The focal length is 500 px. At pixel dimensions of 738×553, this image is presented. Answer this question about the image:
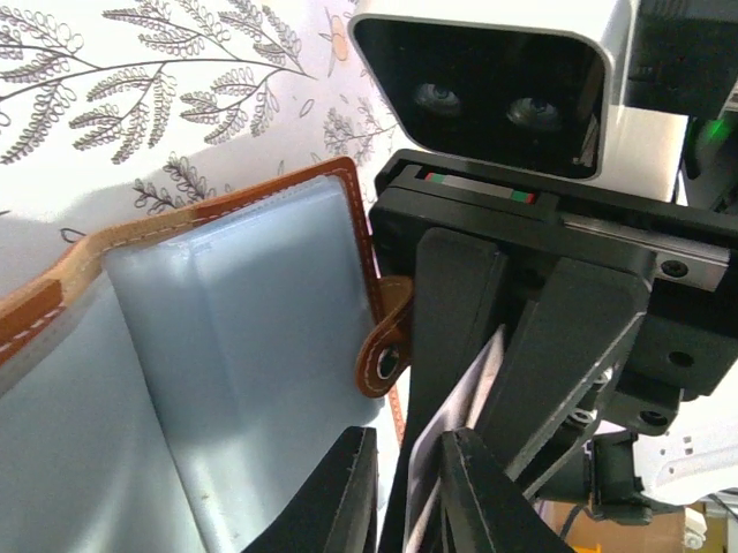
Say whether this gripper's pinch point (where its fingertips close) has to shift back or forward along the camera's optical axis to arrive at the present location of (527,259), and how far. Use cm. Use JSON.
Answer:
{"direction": "forward", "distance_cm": 1.9}

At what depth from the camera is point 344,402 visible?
0.13 meters

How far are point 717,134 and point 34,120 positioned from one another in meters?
0.21

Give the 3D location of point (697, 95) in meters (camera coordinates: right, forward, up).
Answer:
(0.051, 0.074, 0.028)

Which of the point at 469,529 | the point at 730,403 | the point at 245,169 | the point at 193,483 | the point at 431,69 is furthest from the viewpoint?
the point at 730,403

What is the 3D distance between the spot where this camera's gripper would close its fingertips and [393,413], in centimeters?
11.5

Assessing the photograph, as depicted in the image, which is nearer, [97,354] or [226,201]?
[97,354]

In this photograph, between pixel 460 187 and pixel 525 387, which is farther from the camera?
pixel 460 187

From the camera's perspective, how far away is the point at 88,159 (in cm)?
8.9

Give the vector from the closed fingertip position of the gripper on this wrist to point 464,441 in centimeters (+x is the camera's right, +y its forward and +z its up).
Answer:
(0.8, -1.3, 0.7)

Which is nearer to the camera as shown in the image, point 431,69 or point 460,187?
point 431,69

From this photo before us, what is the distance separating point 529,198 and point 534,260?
0.02 meters

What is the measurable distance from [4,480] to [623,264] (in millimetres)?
116

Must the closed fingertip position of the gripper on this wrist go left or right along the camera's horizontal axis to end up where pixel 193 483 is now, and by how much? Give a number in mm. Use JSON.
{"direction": "left", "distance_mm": 44}

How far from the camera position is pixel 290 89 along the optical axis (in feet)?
0.48

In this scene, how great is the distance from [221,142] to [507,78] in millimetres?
71

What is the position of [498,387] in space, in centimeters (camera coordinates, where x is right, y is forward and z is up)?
(2.7, 10.1, -2.3)

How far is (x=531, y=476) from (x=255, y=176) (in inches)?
4.11

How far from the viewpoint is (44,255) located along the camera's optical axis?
82 millimetres

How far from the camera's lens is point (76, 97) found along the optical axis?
8.7 cm

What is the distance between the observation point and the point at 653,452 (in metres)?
0.46

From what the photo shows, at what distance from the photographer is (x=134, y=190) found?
0.10 m

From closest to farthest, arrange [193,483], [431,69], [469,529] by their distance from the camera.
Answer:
[469,529], [431,69], [193,483]

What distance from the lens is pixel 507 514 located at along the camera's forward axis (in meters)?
0.06

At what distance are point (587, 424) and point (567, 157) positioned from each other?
0.243ft

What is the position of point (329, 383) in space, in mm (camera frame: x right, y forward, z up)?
(-10, 129, -27)

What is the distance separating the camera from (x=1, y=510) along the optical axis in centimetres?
7.5
